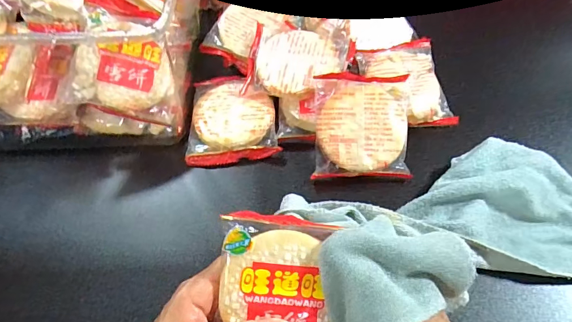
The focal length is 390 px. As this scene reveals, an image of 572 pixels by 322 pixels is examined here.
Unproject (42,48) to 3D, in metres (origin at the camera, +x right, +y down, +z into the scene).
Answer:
(-0.206, -0.095, 0.332)

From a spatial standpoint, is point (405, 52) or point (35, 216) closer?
point (35, 216)

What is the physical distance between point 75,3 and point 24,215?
19.3 centimetres

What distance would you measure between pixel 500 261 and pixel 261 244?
0.191 m

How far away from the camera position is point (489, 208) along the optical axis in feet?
1.064

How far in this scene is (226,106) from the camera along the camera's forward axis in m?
0.384

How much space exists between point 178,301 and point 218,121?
18.6 centimetres

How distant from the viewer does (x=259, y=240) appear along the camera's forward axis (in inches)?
9.29

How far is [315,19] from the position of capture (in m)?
0.420

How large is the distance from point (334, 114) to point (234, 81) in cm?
11.6

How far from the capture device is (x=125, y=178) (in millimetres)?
370

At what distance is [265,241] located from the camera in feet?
0.774

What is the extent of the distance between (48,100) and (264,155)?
0.198m

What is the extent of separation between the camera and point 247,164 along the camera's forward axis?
370mm

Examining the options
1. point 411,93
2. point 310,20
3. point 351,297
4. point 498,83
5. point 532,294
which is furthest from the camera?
point 498,83

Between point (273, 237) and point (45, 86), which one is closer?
point (273, 237)

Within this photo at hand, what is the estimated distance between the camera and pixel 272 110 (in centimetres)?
38.0

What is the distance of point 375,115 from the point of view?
0.353 metres

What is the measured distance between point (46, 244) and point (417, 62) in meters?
0.385

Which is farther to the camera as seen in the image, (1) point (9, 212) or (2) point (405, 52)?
(2) point (405, 52)

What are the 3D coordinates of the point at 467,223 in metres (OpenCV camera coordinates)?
(0.139, 0.048, 0.301)

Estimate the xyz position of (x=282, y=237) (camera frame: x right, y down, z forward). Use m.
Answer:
(-0.002, 0.046, 0.237)

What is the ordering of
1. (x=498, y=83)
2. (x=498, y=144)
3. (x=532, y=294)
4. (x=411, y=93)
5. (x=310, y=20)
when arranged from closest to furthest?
(x=532, y=294) < (x=498, y=144) < (x=411, y=93) < (x=310, y=20) < (x=498, y=83)
